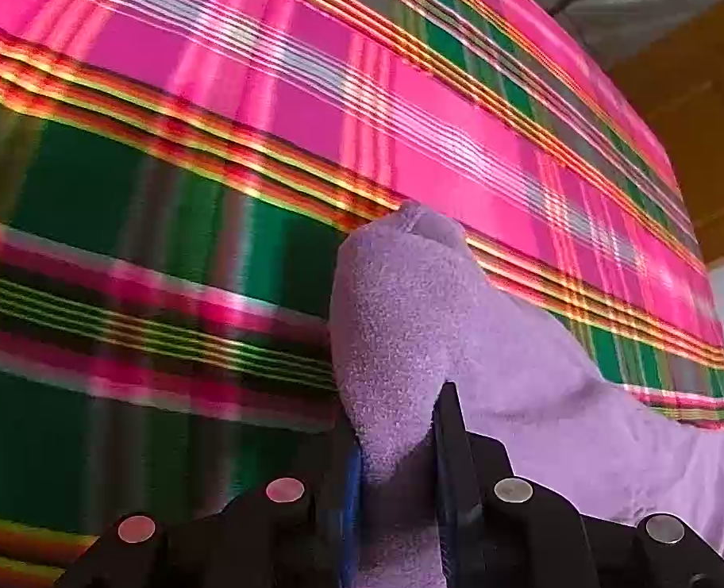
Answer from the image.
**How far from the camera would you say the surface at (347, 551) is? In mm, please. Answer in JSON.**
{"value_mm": 73}

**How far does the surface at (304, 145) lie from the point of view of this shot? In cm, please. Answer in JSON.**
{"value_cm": 19.0}

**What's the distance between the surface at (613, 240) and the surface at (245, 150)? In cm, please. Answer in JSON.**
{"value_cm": 30.8}

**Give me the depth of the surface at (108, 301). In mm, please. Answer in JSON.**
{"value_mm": 125}

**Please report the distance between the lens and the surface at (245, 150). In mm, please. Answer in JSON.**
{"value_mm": 171}

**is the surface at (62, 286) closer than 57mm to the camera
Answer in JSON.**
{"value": false}

